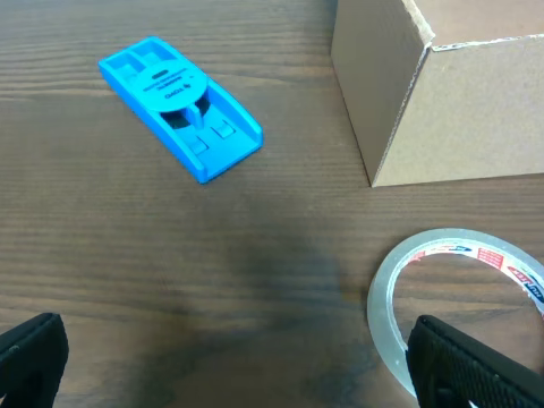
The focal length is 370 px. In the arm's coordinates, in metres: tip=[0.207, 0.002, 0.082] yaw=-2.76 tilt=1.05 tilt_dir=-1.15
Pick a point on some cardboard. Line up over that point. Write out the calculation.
Cardboard: at (466, 73)
Going straight down, the gripper lands at: (245, 386)
Offset right in the picture ≈ 0.100 m
Offset up in the picture ≈ 0.110 m
Picture right, in the arm's axes = (cos(yaw), sin(yaw)) = (cos(-2.76), sin(-2.76)) = (-0.928, -0.372)
Picture up, in the arm's axes = (-sin(yaw), cos(yaw)) = (0.372, -0.928)
Move = offset right × picture right + offset up × picture up = 0.100 × (-0.928, -0.372) + 0.110 × (0.372, -0.928) = (-0.052, -0.139) m
Target = tip + move = (0.207, 0.002) + (-0.052, -0.139) = (0.155, -0.137) m
Length of the move = √((-0.052)² + (-0.139)²) = 0.148 m
Lined up before moving (within 0.02 m)? 0.148 ≥ 0.02, so no
